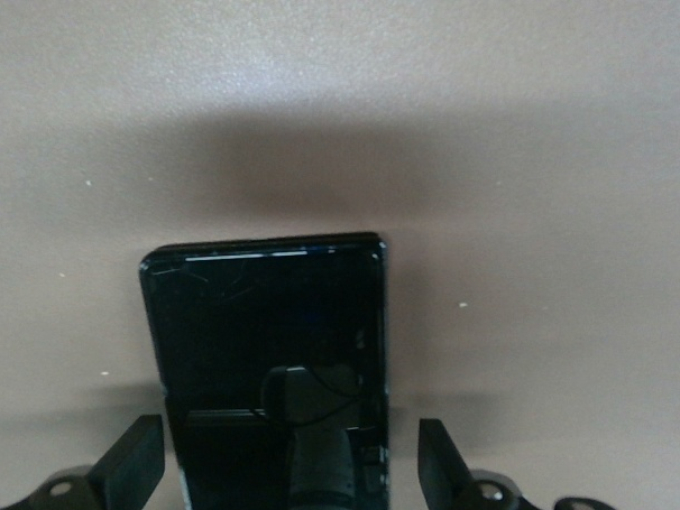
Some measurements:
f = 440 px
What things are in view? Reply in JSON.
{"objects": ["black phone", "left gripper finger", "right gripper finger", "greyish-beige surface", "small white specks"]}
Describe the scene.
A dark, glossy, flat rectangular object that looks like a phone lies on a plain greyish-beige surface. Two black gripper fingers reach in from the bottom edge, one on each side of it. The shiny face shows reflections, and a few small white specks are scattered over the surface.
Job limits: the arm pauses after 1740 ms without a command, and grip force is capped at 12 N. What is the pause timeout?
The arm pauses after 1740 ms without a command.
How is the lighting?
The light is uneven, with a bright patch near the top and soft shadows around the dark object.
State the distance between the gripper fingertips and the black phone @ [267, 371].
4.1 centimeters
